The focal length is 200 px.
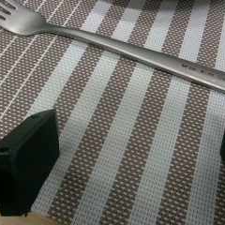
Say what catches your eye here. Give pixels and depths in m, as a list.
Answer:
- fork (118, 44): 0.126 m

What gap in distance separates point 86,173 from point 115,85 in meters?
0.051

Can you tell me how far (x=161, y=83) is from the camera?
0.116 m

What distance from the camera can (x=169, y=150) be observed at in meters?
0.099

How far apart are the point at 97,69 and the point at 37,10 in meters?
0.070

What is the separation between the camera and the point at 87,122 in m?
0.108

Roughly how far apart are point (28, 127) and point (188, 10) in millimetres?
134

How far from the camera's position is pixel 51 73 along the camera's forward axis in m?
0.123

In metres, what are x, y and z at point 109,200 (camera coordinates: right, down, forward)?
(-0.001, 0.039, 0.091)

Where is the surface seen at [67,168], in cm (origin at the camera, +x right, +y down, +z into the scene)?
(-2.1, 2.7, 9.8)

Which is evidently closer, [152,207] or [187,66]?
[152,207]

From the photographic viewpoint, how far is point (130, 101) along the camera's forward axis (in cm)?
11.2

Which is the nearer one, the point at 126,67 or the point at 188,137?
the point at 188,137

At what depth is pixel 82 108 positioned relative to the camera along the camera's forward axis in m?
0.112

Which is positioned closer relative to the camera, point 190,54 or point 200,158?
point 200,158

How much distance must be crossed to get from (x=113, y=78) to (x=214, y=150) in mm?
66

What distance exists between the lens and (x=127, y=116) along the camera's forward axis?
10.8cm

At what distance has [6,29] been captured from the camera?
5.48 inches
